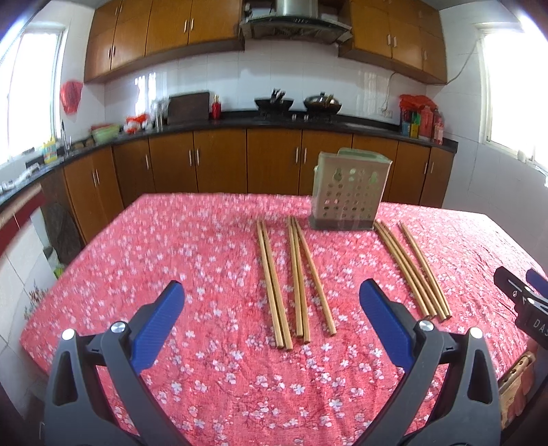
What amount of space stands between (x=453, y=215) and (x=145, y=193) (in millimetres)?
1937

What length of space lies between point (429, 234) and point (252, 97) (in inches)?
72.75

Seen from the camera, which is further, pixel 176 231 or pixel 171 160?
pixel 171 160

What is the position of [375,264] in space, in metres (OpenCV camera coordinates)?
(0.164, 0.064, 0.304)

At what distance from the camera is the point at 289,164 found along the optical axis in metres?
1.47

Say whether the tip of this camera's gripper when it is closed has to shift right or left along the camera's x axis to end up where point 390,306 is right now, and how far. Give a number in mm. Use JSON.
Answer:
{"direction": "right", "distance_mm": 53}

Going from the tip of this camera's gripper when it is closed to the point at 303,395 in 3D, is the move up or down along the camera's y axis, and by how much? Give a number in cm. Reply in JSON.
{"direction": "down", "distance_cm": 12.0}

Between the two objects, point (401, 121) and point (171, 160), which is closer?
point (171, 160)

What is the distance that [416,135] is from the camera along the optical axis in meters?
1.61

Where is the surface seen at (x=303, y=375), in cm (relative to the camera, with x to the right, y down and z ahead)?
(2.9, 14.3, 16.1)

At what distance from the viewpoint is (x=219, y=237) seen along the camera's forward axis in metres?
0.36

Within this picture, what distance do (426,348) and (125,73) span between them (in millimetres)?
2579

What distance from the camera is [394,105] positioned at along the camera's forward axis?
5.593 ft

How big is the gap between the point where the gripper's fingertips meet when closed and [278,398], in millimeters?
121

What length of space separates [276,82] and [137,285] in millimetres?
1974

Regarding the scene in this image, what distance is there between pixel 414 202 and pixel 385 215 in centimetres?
158.8

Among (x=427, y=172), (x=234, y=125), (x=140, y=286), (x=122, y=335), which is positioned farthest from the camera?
(x=427, y=172)

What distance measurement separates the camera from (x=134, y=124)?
1.55 meters

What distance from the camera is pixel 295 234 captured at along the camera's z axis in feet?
1.21

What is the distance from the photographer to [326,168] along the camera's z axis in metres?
0.33

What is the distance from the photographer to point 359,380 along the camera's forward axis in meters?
0.15

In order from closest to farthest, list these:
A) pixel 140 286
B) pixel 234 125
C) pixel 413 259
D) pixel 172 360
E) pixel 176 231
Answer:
pixel 172 360
pixel 140 286
pixel 413 259
pixel 176 231
pixel 234 125

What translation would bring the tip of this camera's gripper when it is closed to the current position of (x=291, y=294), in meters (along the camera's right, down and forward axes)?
(0.023, 0.054, 0.125)

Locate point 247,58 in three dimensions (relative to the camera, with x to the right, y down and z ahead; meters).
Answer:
(-0.237, -1.531, 1.492)

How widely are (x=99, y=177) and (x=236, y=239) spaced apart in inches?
61.02

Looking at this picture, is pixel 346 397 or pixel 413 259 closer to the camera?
pixel 346 397

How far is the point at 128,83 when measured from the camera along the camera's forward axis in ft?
4.80
